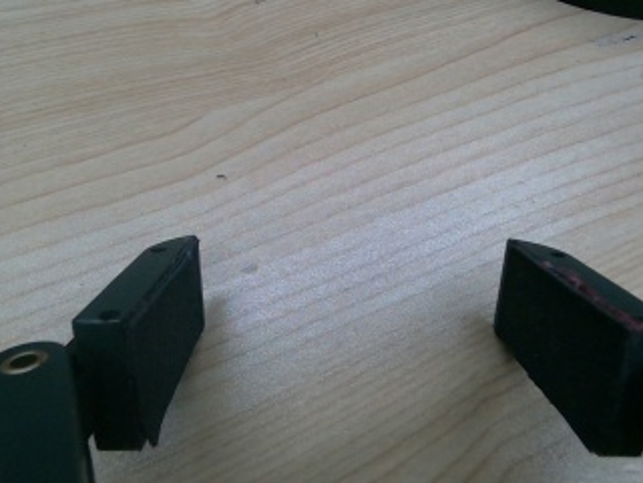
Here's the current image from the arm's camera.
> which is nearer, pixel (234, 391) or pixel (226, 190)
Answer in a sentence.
In this photo, of pixel (234, 391) and pixel (226, 190), the one closer to the camera is pixel (234, 391).
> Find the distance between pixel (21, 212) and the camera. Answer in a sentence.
The distance from the camera to pixel (21, 212) is 11.8 centimetres.
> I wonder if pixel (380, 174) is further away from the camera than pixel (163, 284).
Yes
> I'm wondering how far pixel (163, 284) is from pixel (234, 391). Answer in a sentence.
Between pixel (234, 391) and pixel (163, 284), the distance is 3.8 centimetres.
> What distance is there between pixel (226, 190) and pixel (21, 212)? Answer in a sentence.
The estimated distance from pixel (21, 212) to pixel (226, 190) is 5.8 centimetres.
